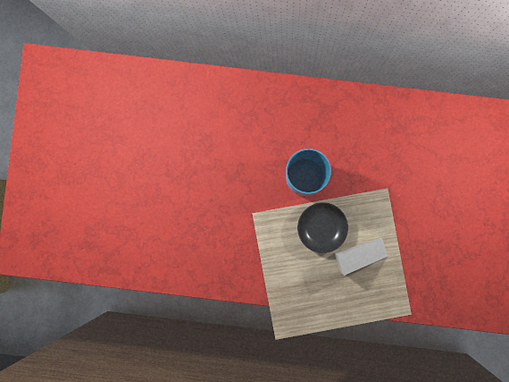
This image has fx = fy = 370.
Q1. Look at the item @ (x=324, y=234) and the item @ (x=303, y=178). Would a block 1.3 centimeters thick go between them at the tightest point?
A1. Yes.

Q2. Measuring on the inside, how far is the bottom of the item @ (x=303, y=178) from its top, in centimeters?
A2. 14.1

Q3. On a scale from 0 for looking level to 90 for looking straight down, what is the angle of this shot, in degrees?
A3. 84

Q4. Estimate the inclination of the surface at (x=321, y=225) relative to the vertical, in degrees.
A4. 90

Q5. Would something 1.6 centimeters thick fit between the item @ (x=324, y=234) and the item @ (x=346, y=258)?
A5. No.

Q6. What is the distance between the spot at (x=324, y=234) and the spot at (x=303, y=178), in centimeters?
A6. 15.6

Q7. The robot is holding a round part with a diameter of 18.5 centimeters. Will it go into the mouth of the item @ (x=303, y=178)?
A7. No.

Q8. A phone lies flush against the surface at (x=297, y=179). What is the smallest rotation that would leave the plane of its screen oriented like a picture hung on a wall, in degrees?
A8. 90

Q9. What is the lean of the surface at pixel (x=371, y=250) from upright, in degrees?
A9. 65

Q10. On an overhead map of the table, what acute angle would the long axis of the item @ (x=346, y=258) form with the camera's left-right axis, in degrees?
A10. 17

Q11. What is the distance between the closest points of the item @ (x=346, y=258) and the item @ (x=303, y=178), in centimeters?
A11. 16.1

